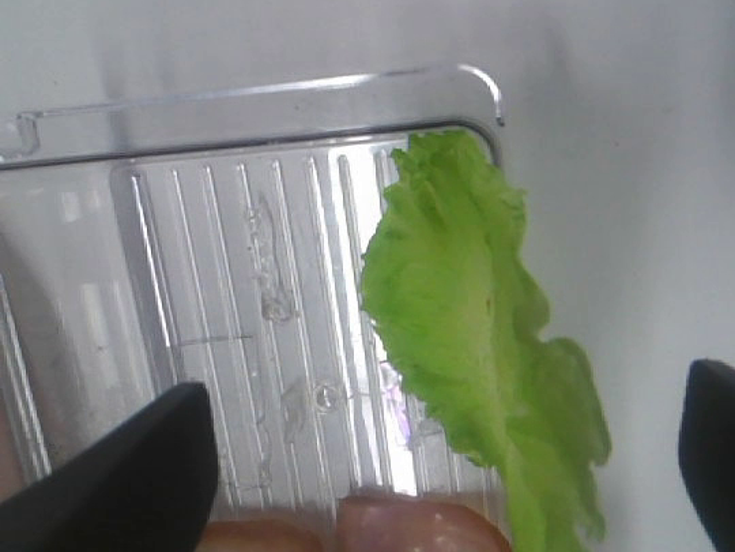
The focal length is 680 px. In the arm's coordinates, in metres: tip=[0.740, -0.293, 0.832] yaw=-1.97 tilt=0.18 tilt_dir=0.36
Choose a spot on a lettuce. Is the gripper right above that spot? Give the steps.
Lettuce: pixel (470, 352)
Spot straight below the gripper: (462, 295)
Gap right in the picture ≈ 0.002 m
Gap up in the picture ≈ -0.018 m
Picture right, in the arm's axes = (cos(yaw), sin(yaw)) = (cos(-1.97), sin(-1.97)) = (-0.389, -0.921)
Picture up, in the arm's axes = (-sin(yaw), cos(yaw)) = (0.921, -0.389)
Move = gap right × picture right + gap up × picture up = 0.002 × (-0.389, -0.921) + (-0.018) × (0.921, -0.389) = (-0.017, 0.005) m
Goal = tip + move = (0.740, -0.293) + (-0.017, 0.005) = (0.723, -0.288) m
Length of the move = √((-0.017)² + 0.005²) = 0.018 m
Lined up (within 0.02 m)? 0.018 < 0.02, so yes
